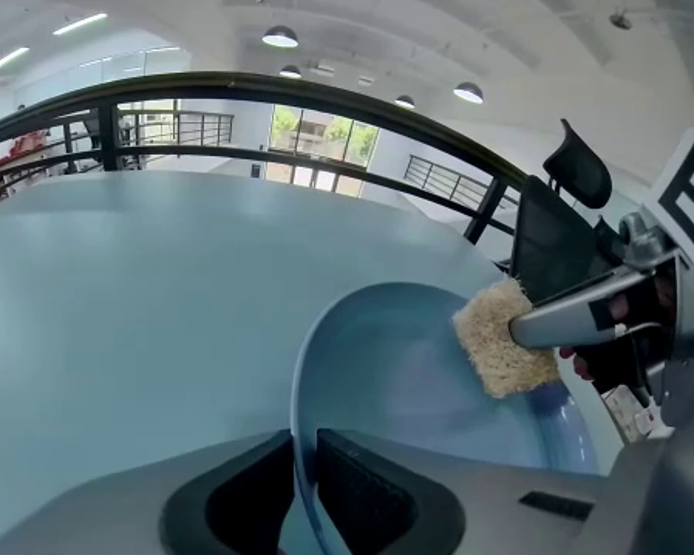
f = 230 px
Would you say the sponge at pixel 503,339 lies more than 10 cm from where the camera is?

yes

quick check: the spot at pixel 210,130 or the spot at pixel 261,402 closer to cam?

the spot at pixel 261,402

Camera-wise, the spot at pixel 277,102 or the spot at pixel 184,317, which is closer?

the spot at pixel 184,317

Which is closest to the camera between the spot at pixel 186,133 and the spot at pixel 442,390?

the spot at pixel 442,390

